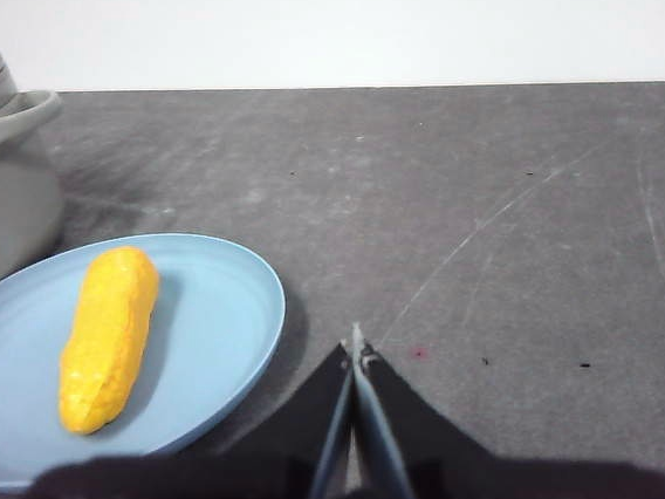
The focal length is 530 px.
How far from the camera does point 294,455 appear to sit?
0.078 m

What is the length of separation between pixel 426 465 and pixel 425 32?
2.284 ft

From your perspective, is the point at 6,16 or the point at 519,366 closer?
the point at 519,366

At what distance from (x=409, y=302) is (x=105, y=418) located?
0.183 m

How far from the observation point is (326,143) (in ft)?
1.890

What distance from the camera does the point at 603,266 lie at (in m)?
0.351

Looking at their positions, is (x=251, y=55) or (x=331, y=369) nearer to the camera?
(x=331, y=369)

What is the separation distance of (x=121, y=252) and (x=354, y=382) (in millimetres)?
262

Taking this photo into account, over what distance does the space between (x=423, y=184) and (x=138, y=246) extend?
24.5cm

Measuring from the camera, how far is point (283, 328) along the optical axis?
327mm

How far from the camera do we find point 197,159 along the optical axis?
1.835ft

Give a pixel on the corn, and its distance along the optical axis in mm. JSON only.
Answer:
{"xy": [105, 336], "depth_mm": 277}

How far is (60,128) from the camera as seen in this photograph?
67.1cm

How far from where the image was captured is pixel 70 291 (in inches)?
14.11

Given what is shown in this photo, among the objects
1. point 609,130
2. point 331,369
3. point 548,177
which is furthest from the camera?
point 609,130

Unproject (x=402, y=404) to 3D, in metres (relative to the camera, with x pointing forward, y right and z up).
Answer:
(0.095, 0.013, -0.028)

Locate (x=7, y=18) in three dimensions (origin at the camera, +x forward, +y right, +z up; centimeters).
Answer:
(76.4, -45.7, 32.6)

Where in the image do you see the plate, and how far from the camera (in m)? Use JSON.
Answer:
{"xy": [223, 325], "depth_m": 0.325}

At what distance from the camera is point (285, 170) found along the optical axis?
20.62 inches
